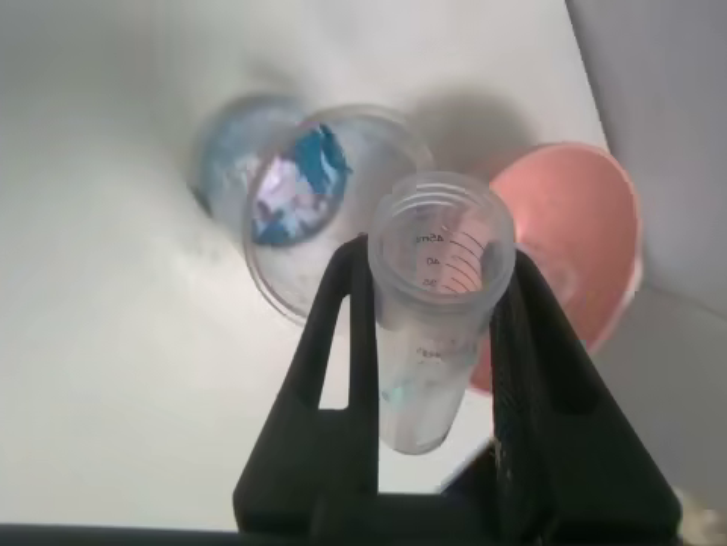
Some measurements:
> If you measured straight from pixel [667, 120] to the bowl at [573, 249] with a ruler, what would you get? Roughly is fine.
Roughly 0.10 metres
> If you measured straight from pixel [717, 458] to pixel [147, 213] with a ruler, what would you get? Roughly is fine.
Roughly 0.59 metres
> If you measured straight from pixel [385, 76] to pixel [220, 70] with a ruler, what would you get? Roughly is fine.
Roughly 0.09 metres
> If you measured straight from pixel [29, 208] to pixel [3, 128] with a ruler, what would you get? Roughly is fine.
Roughly 0.03 metres
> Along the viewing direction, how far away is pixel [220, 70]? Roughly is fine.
Roughly 0.23 metres
